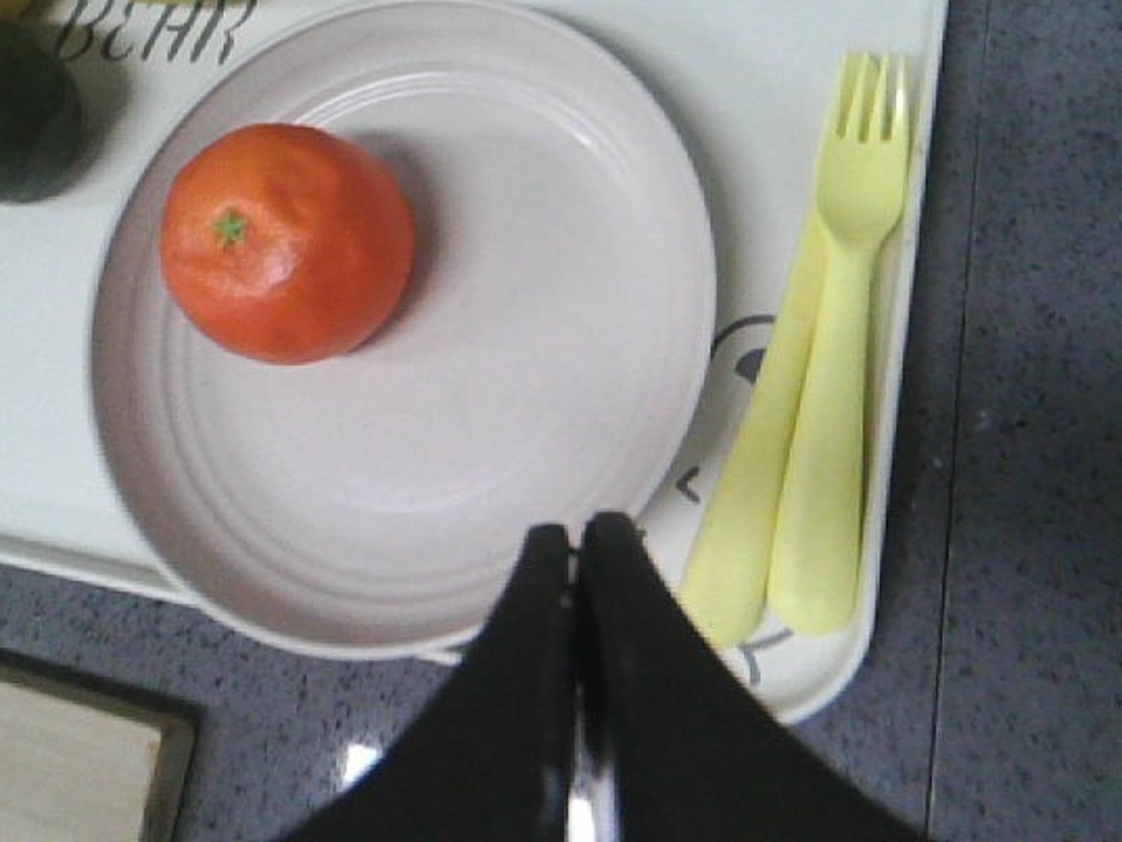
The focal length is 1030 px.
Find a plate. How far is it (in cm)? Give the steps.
Position in the image: (341, 506)
Edge pixels: (130, 514), (668, 121)
Apparent size = √((668 − 130)² + (514 − 121)²) = 666 px
Physical size ≈ 19.6 cm
Depth = focal length × physical size / apparent size = 1030 × 19.6 / 666 = 30.3 cm
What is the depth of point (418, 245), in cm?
32.9
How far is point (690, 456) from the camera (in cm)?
29.0
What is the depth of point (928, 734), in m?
0.262
